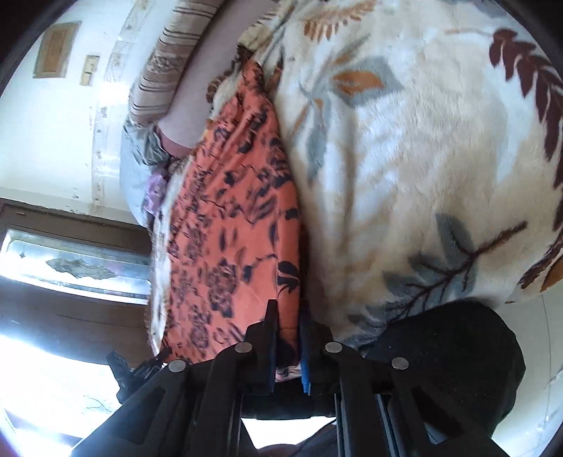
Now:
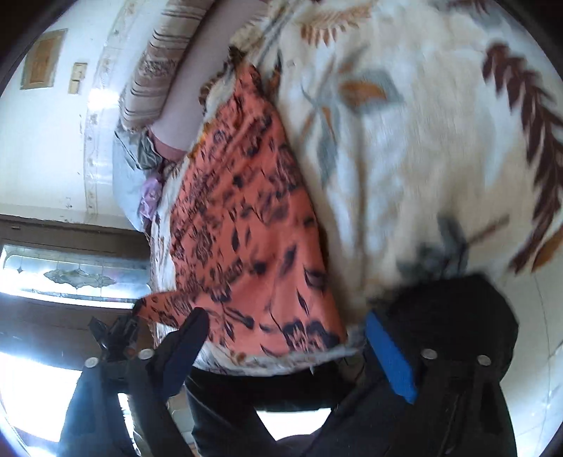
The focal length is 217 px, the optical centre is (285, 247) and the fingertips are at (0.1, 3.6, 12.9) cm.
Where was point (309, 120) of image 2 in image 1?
[302, 113]
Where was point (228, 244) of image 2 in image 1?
[216, 243]
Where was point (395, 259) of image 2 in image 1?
[384, 270]
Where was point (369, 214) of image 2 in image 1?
[356, 214]
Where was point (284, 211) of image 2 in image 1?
[269, 211]
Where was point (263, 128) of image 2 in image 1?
[258, 124]
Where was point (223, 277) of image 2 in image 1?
[208, 277]
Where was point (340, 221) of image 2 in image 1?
[324, 222]
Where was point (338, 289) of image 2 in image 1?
[317, 300]
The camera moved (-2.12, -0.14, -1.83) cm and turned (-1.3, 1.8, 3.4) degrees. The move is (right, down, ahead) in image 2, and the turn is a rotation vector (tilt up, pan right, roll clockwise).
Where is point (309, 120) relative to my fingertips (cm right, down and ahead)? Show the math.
In image 1: (302, 113)
Lens distortion: too large to triangulate
Depth ≈ 19.0 cm
Right of the camera ≈ 2.4 cm
Down from the camera ≈ -12.8 cm
Offset = (right, down, depth) - fingertips = (2.4, -12.8, 19.0) - (0.1, 3.6, 12.9) = (2.3, -16.4, 6.1) cm
If I closed now, would that point be between the fingertips? no
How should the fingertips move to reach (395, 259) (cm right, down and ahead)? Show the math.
In image 1: (384, 270)
Lens distortion: too large to triangulate
Depth ≈ 13.0 cm
Right of the camera ≈ 7.2 cm
Down from the camera ≈ 0.8 cm
Offset = (right, down, depth) - fingertips = (7.2, 0.8, 13.0) - (0.1, 3.6, 12.9) = (7.1, -2.8, 0.1) cm
If I closed now, would that point be between the fingertips? no
